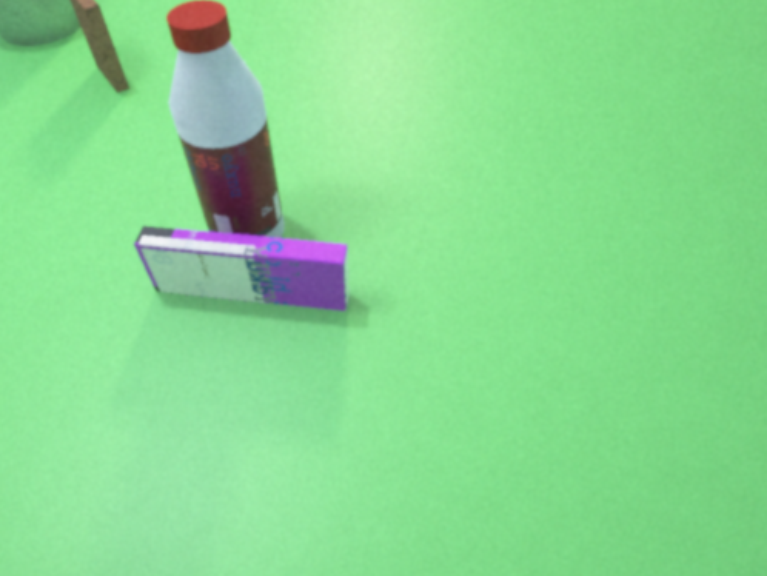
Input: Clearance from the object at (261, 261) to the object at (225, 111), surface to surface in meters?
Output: 0.020 metres.
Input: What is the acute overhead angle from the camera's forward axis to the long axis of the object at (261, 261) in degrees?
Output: 86 deg.
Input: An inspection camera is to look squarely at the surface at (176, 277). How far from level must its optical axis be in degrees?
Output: 0 deg.
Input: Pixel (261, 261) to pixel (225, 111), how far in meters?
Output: 0.085 metres.
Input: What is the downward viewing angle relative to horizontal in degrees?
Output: 53 deg.
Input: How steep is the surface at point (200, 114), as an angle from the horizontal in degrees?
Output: 67 deg.
